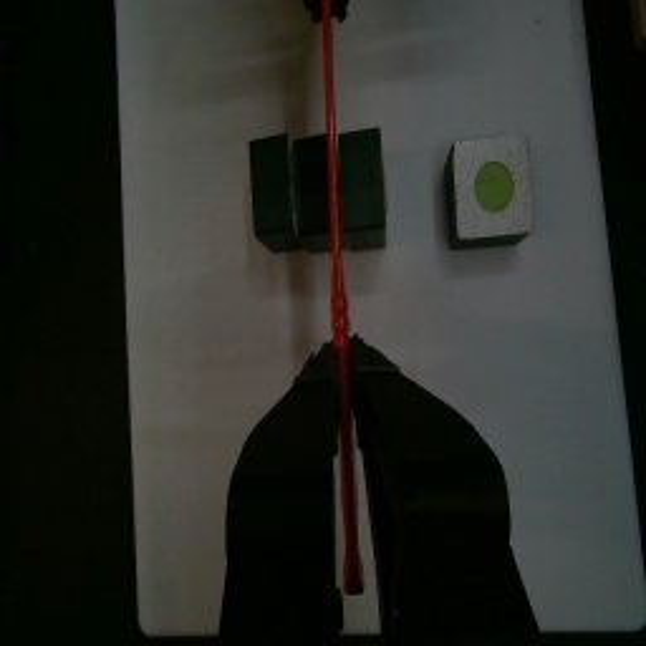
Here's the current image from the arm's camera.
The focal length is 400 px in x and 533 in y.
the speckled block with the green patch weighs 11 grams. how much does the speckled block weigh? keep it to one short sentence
the speckled block weighs 11 grams.
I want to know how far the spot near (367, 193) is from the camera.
18.1 cm
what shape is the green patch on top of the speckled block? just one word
oval
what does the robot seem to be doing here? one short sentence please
it seems to be moving a long thin red object over a white board with some blocks on it.
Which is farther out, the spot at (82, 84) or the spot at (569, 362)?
The spot at (82, 84)
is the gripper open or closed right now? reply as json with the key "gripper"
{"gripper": "closed"}
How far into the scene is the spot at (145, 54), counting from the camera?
24.3 cm
